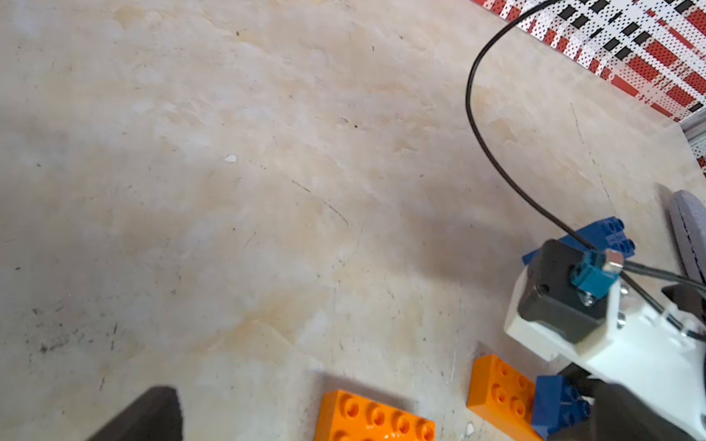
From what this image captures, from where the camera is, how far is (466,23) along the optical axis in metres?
0.50

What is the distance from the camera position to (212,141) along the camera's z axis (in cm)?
27.3

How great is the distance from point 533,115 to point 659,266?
22.4cm

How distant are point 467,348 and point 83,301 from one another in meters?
0.23

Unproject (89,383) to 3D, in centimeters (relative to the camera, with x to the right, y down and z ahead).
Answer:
(-11.2, 6.3, 20.3)

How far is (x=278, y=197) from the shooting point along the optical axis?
28.1 cm

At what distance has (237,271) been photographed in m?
0.25

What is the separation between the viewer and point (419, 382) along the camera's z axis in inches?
11.11

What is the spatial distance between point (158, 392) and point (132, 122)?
19.6cm

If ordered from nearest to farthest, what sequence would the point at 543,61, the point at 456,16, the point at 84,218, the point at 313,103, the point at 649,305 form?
the point at 649,305
the point at 84,218
the point at 313,103
the point at 456,16
the point at 543,61

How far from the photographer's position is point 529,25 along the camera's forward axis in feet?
2.00

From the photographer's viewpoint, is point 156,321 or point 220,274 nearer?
point 156,321

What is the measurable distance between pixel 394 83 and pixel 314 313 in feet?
0.70

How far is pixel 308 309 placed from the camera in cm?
26.4

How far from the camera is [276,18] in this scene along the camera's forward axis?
0.34 m

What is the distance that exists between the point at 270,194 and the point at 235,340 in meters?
0.09

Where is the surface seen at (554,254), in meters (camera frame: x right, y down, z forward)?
(0.096, 0.014, 0.201)

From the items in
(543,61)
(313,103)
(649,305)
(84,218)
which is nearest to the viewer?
(649,305)

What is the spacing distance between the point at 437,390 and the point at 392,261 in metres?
0.08

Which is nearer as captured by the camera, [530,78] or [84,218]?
[84,218]

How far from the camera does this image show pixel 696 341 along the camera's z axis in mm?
205

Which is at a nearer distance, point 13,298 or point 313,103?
point 13,298

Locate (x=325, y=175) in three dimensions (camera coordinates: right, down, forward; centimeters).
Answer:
(-1.8, -3.1, 30.5)
